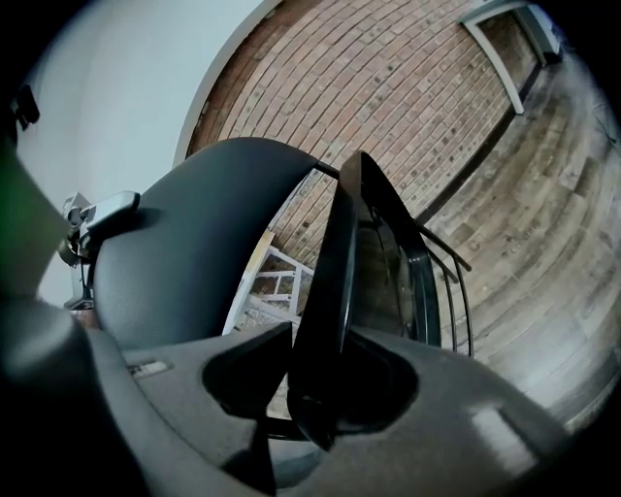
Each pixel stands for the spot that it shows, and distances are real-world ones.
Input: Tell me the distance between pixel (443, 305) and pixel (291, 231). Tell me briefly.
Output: Somewhere around 90.3 cm.
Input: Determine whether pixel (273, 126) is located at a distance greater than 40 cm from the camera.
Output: Yes.
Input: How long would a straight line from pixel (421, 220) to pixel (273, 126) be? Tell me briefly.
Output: Looks like 99.3 cm.
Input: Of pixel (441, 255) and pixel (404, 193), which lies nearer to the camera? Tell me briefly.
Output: The nearer one is pixel (441, 255).
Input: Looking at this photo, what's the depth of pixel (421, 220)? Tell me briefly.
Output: Close to 80.4 cm.
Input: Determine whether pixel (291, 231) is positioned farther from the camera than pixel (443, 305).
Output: Yes.
